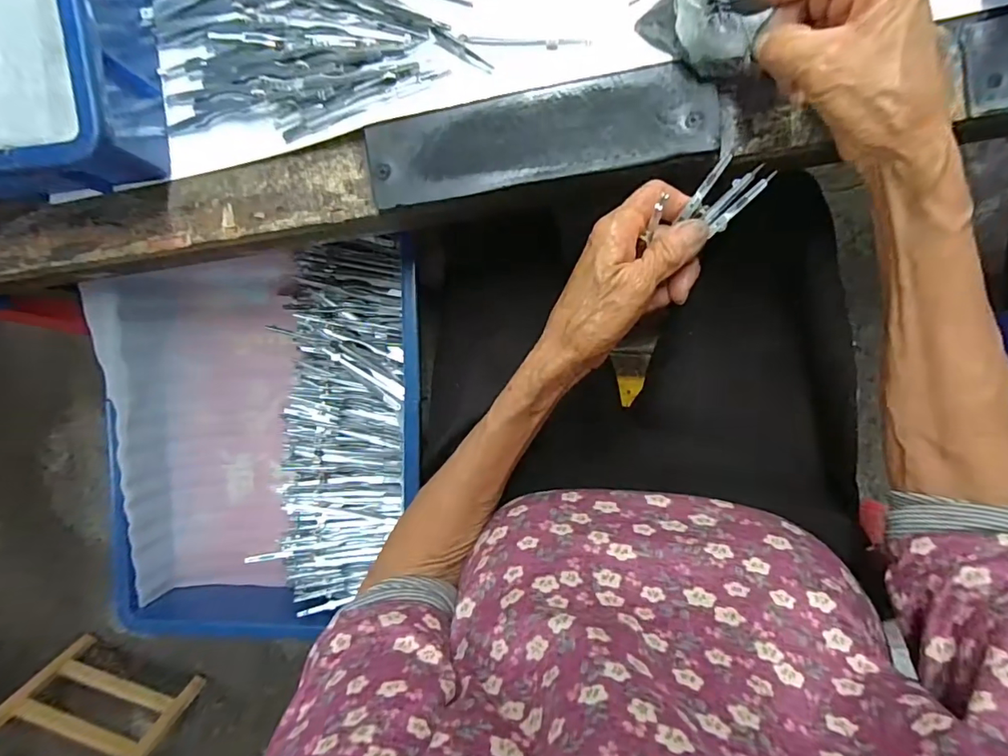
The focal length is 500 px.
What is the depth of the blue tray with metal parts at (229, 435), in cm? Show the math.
Edge pixels: (249, 256), (249, 636)
True size ≈ 36.9 cm
Size in the image = 636 − 256 = 380 px
Distance from the camera = focal length × true size / size in the image = 500 × 36.9 / 380 = 48.6 cm
